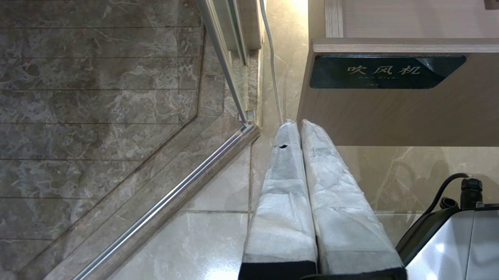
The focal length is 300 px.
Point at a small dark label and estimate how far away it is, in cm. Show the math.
Pixel: (386, 71)
Edge pixels: (312, 71), (453, 71)
Size in pixels = 453 - 312 = 141 px
Actual size ≈ 9.7 cm
Distance = focal length * actual size / size in pixels = 300 * 9.7 / 141 = 20.6 cm
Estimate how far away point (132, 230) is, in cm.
53.0
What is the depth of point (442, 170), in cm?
58.1
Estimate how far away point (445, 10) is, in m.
0.397
